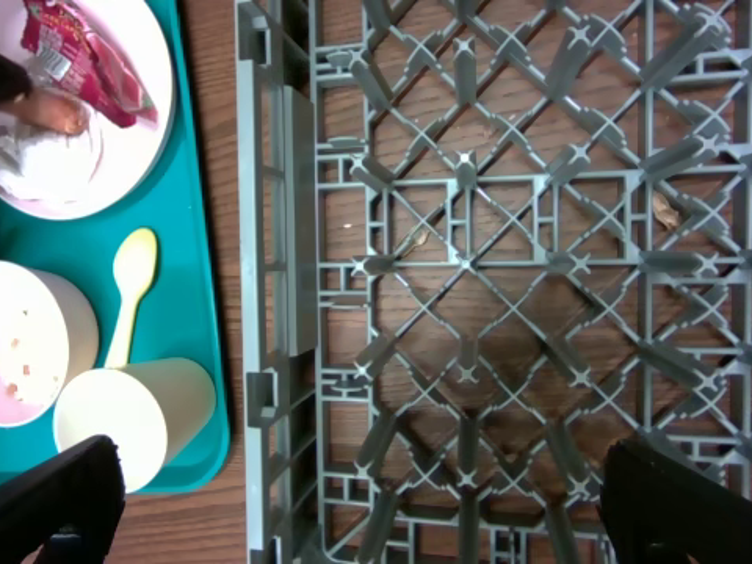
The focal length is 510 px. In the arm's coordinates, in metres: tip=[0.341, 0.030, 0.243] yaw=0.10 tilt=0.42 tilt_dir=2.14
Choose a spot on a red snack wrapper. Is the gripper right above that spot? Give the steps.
Red snack wrapper: pixel (88, 69)
Where the gripper would land: (437, 314)
Gap right in the image ≈ -0.244 m
Gap up in the image ≈ 0.168 m
Image right, in the arm's axes = (cos(yaw), sin(yaw)) = (cos(0.10), sin(0.10)) = (0.995, 0.100)
Image up, in the arm's axes = (-sin(yaw), cos(yaw)) = (-0.100, 0.995)
Move = gap right × image right + gap up × image up = -0.244 × (0.995, 0.100) + 0.168 × (-0.100, 0.995) = (-0.260, 0.143) m
Target = tip + move = (0.341, 0.030) + (-0.260, 0.143) = (0.081, 0.173) m
Length of the move = √((-0.260)² + 0.143²) = 0.297 m
Lined up (within 0.02 m)? 0.297 ≥ 0.02, so no
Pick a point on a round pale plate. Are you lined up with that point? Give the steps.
Round pale plate: pixel (154, 68)
Where the gripper would land: (437, 314)
Gap right in the image ≈ -0.204 m
Gap up in the image ≈ 0.172 m
Image right, in the arm's axes = (cos(yaw), sin(yaw)) = (cos(0.10), sin(0.10)) = (0.995, 0.100)
Image up, in the arm's axes = (-sin(yaw), cos(yaw)) = (-0.100, 0.995)
Move = gap right × image right + gap up × image up = -0.204 × (0.995, 0.100) + 0.172 × (-0.100, 0.995) = (-0.220, 0.151) m
Target = tip + move = (0.341, 0.030) + (-0.220, 0.151) = (0.121, 0.181) m
Length of the move = √((-0.220)² + 0.151²) = 0.267 m
Lined up (within 0.02 m)? 0.267 ≥ 0.02, so no
